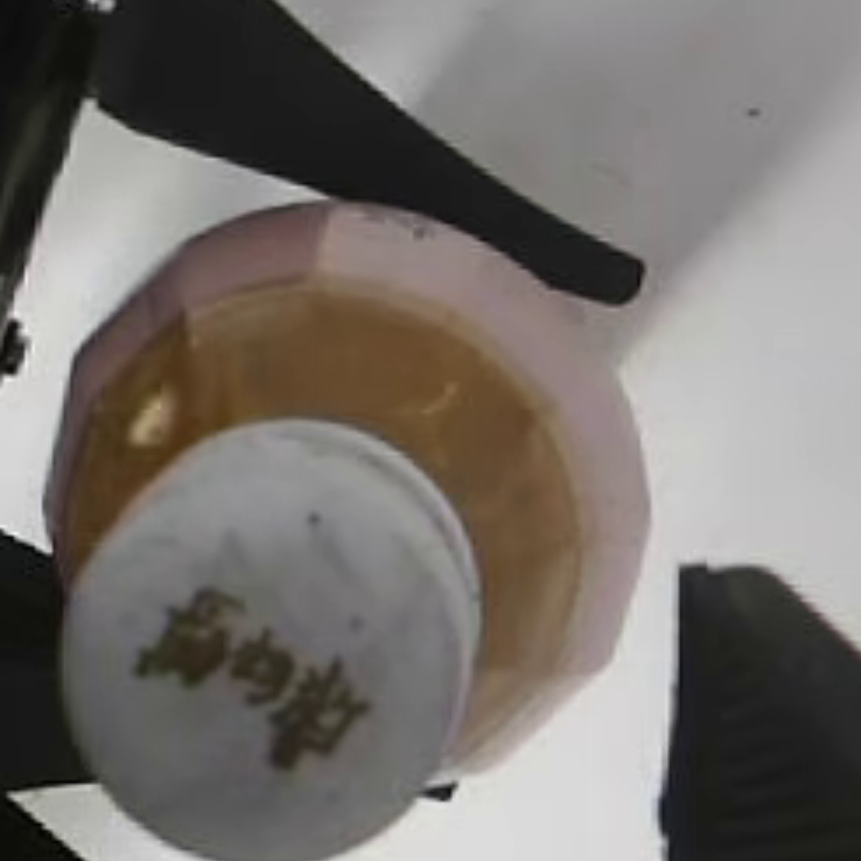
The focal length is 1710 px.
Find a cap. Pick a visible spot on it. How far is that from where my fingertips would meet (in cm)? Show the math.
Where the fingertips would meet: pixel (321, 706), depth: about 12.1 cm
Cap: pixel (264, 645), depth: about 11.5 cm
Forward = object depth - fingertip depth = 11.5 - 12.1 = -0.6 cm
Right of the fingertips: about -0.4 cm
Down from the fingertips: about -0.5 cm
Straight-line distance = sqrt(forward^2 + right^2 + down^2) = sqrt((-0.6)^2 + (-0.4)^2 + (-0.5)^2) = 0.9 cm
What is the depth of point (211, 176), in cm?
34.2
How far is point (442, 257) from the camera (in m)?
0.167
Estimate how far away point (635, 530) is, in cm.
17.3
